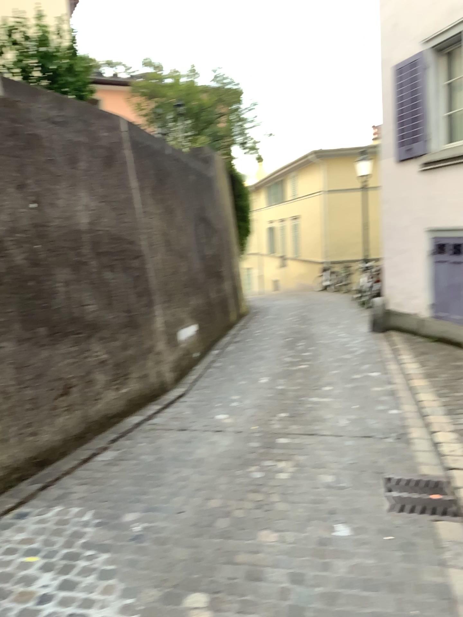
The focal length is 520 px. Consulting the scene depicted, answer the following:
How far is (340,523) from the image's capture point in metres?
2.71

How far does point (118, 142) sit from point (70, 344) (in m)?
2.10

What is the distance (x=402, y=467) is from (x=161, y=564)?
1728 millimetres

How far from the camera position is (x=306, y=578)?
2270 mm

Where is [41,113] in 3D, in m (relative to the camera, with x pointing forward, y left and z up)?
(3.89, 1.44, 1.45)

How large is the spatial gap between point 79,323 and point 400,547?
2748mm

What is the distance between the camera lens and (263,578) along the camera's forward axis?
2277 millimetres

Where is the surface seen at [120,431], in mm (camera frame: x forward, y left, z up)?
(4176, 903, -1007)

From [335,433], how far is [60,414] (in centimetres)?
206

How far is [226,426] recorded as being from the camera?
4.25 meters

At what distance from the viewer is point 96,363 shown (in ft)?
13.9

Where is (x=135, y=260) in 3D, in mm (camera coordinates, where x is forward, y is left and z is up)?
(4984, 938, 447)

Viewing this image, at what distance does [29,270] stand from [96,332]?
0.88 meters

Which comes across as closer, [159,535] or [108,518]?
[159,535]

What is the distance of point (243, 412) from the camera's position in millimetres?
4602

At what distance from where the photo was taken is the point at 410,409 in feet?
14.7

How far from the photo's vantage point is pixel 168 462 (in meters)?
3.56

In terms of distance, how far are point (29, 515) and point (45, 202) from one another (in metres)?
2.16

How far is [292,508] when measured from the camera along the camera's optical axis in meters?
2.88
